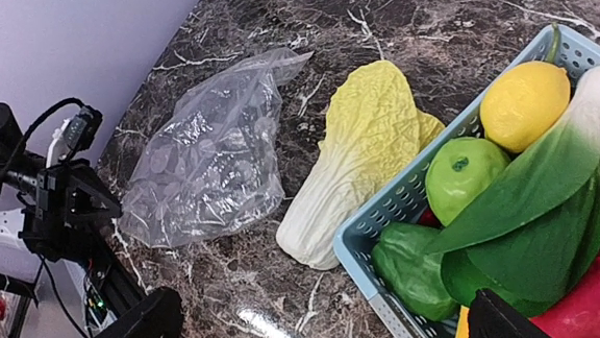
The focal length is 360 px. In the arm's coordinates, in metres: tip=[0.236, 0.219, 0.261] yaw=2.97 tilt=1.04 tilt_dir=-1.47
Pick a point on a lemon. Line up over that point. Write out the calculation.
Lemon: at (526, 100)
Where the gripper would land: (428, 313)
Offset right in the image ~ 0.101 m
Offset up in the image ~ 0.138 m
Image right, in the arm's axes = (cos(yaw), sin(yaw)) = (cos(2.97), sin(2.97)) = (-0.985, 0.171)
Image up, in the arm's axes = (-sin(yaw), cos(yaw)) = (-0.171, -0.985)
Move = offset right * image right + offset up * image up = 0.101 * (-0.985, 0.171) + 0.138 * (-0.171, -0.985) = (-0.123, -0.119) m
Goal = tip + move = (0.236, 0.219) + (-0.123, -0.119) = (0.113, 0.100) m
Length of the move = sqrt((-0.123)**2 + (-0.119)**2) = 0.171 m
Lined up before moving (within 0.02 m)? 0.171 >= 0.02, so no
